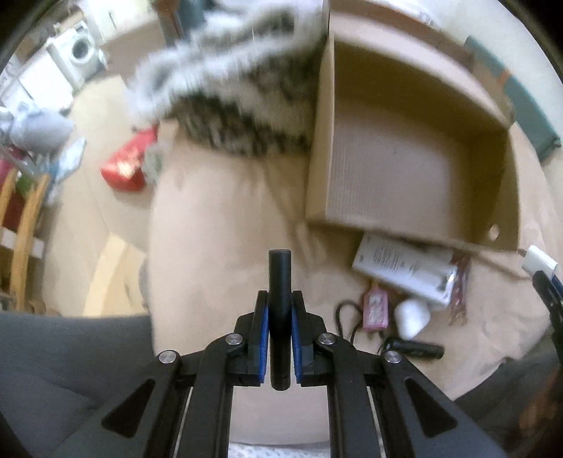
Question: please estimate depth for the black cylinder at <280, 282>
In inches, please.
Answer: 3.9 inches.

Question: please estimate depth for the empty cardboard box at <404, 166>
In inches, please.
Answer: 9.4 inches.

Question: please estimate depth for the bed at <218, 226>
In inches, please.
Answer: 8.6 inches.

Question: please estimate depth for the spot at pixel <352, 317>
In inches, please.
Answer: 7.8 inches.

